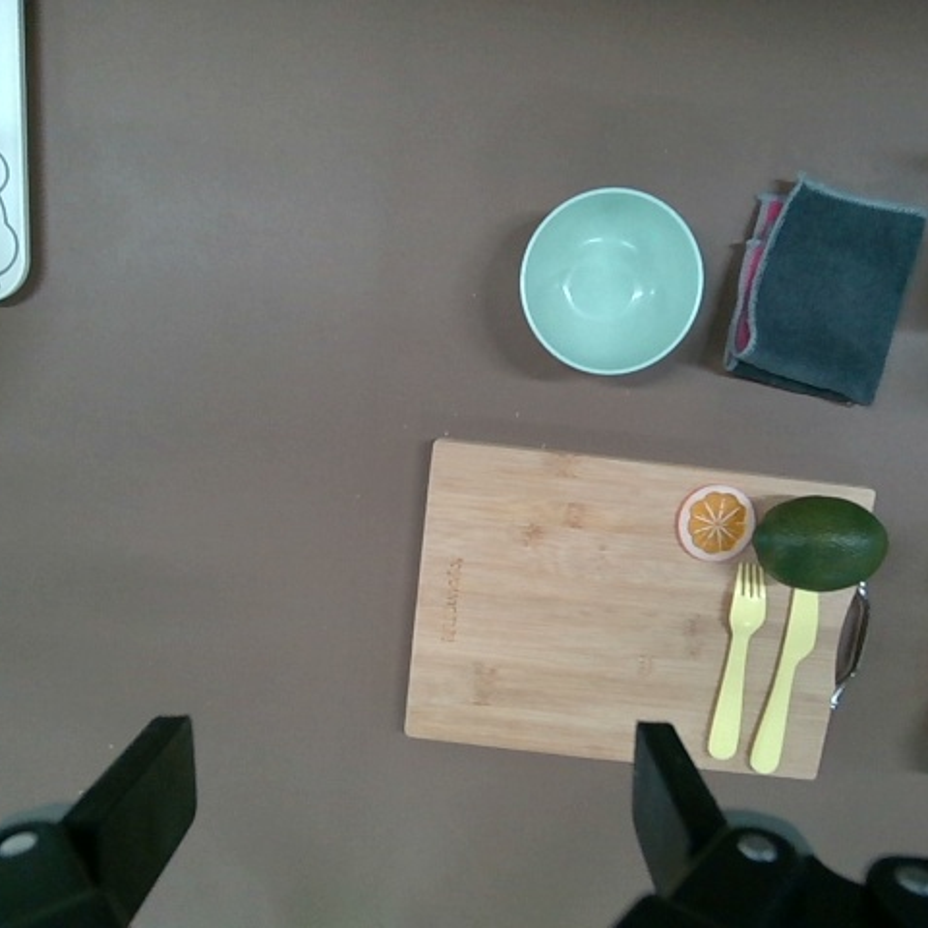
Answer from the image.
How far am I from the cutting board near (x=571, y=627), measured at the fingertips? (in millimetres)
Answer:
around 422 mm
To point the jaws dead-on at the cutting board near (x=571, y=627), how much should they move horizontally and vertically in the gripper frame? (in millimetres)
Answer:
91 mm right, 109 mm down
